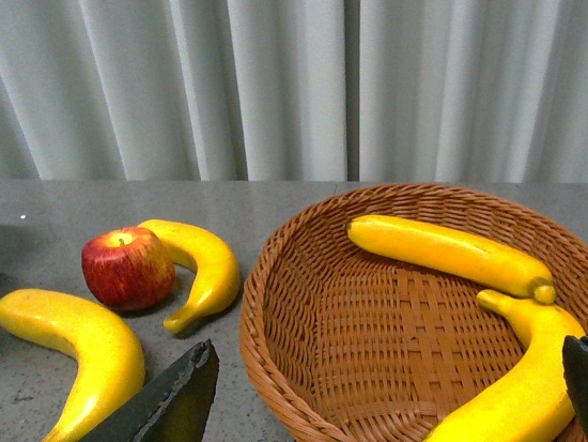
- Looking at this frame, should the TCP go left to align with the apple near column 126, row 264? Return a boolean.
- True
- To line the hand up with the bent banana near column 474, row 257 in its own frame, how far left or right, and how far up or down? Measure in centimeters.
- Aligning the claw with the bent banana near column 474, row 257 in the gripper frame takes 10.3 cm to the right and 11.1 cm down.
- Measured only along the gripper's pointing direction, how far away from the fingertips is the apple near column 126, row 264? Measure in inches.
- Roughly 8.5 in.
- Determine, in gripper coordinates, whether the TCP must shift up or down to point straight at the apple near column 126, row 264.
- In gripper coordinates, pointing straight at the apple near column 126, row 264 requires the gripper to move down.
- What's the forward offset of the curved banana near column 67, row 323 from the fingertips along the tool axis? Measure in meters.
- Looks like 0.164 m.
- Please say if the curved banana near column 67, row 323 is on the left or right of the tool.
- Left, as far as I can tell.
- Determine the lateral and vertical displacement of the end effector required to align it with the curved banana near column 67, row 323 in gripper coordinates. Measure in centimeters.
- The in-plane displacement from the gripper axis to the curved banana near column 67, row 323 amounts to 20.8 cm to the left and 12.6 cm down.
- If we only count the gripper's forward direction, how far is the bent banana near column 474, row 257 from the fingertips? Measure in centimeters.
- Estimated 23.6 cm.
